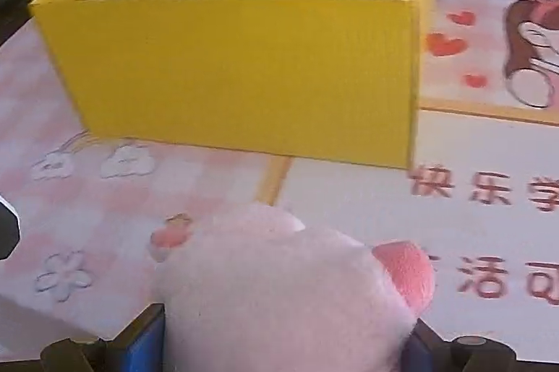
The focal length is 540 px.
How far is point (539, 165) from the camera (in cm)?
31.5
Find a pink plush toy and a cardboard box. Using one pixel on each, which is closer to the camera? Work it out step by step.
Pink plush toy: pixel (291, 321), depth ≈ 10.7 cm
Cardboard box: pixel (291, 76), depth ≈ 29.7 cm
Compare the depths: 10.7 < 29.7
Answer: pink plush toy
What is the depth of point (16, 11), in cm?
57.1
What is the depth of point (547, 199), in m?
0.30
